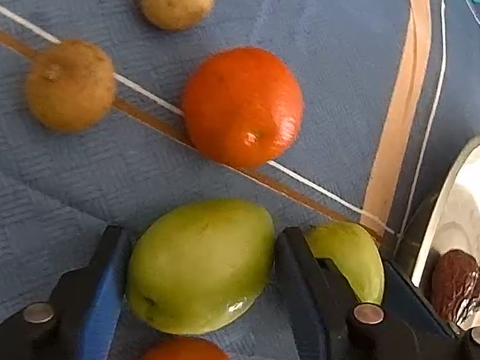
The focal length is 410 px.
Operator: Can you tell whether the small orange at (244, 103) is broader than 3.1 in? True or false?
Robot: False
